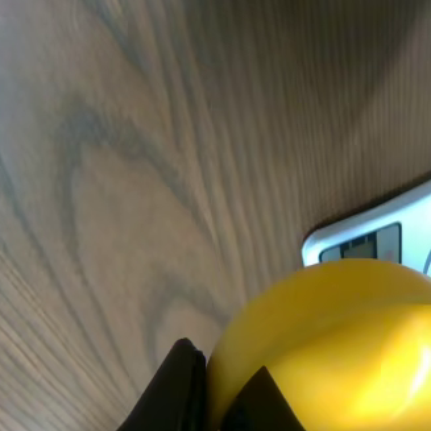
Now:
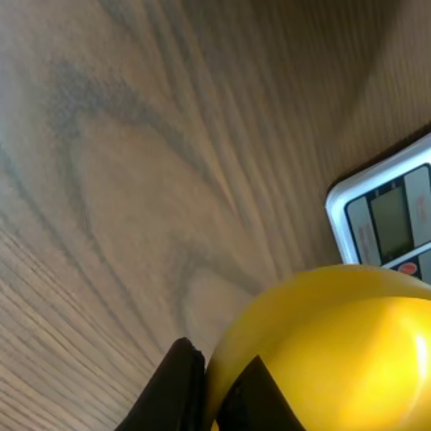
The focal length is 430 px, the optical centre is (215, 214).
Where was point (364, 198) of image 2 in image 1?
[338, 248]
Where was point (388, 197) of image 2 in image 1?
[359, 249]
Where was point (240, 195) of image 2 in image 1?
[224, 234]
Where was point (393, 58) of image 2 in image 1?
[378, 124]
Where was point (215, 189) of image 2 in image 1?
[201, 225]
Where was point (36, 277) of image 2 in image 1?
[16, 293]
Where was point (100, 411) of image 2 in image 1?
[59, 430]
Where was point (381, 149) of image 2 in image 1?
[358, 204]
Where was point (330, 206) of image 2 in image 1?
[306, 252]
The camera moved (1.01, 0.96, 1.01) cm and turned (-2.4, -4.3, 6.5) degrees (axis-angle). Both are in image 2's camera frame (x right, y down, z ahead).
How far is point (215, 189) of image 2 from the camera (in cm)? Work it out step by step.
Match in image 1: (201, 225)
Lens distortion: small
Corrected for the turn = (201, 225) rotated by (2.4, 4.3, -6.5) degrees = (234, 207)
Shift in x = 234 - 215 = 19 px
Pixels from centre = 234 - 215 = 19 px
Depth = (focal length * move right - pixels from centre * move ahead) / shift = (430 * 1.01 - 19 * 1.01) / 19 = (434.3 - 19.19) / 19 = 415.11 / 19 = 21.8 cm
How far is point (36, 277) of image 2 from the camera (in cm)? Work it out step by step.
Match in image 1: (16, 293)
Lens distortion: small
Corrected for the turn = (16, 293) rotated by (2.4, 4.3, -6.5) degrees = (64, 292)
Shift in x = 64 - 36 = 28 px
Pixels from centre = 64 - 215 = -151 px
Depth = (focal length * move right - pixels from centre * move ahead) / shift = (430 * 1.01 - (-151) * 1.01) / 28 = (434.3 - (-152.51)) / 28 = 586.81 / 28 = 21.0 cm
